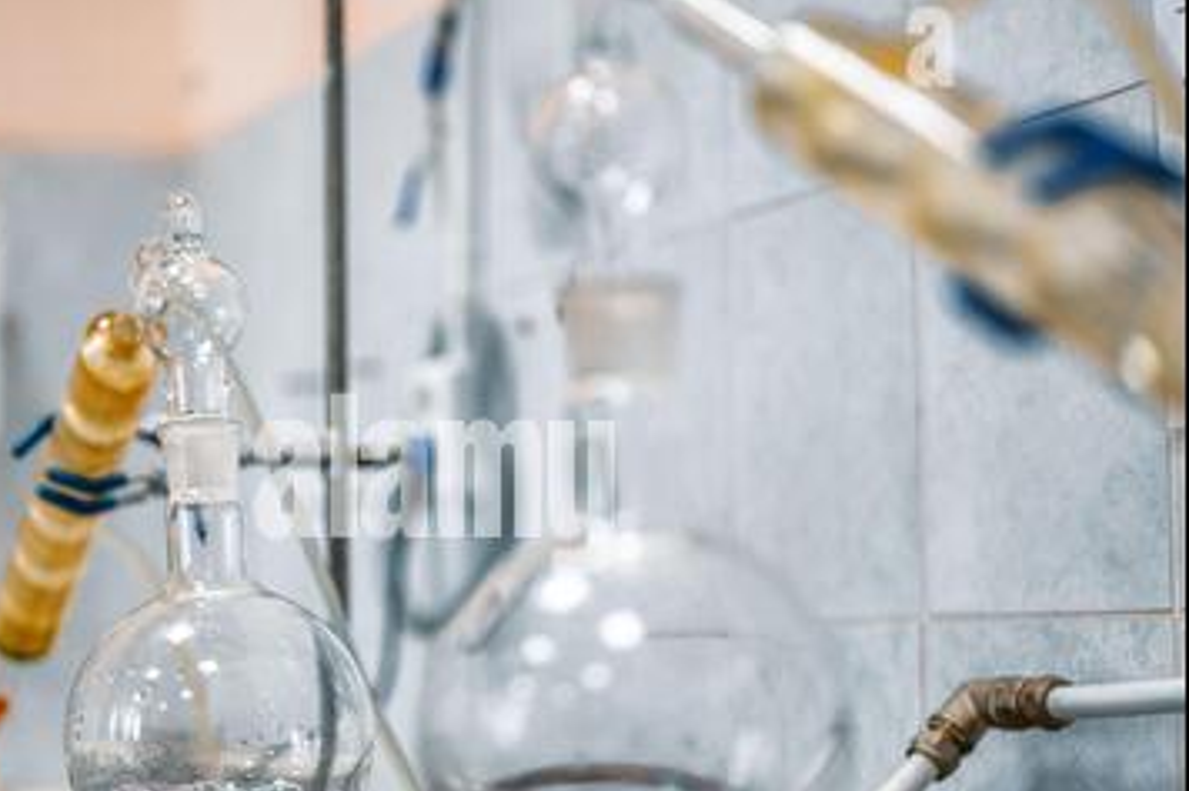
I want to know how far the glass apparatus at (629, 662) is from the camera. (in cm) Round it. 120 cm.
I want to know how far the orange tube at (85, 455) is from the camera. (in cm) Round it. 159 cm.
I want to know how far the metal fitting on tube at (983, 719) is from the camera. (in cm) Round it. 155 cm.
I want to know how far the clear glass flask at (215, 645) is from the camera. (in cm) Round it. 142 cm.
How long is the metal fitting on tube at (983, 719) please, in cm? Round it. 8 cm.
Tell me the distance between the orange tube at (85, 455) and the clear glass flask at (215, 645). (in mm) 199 mm.
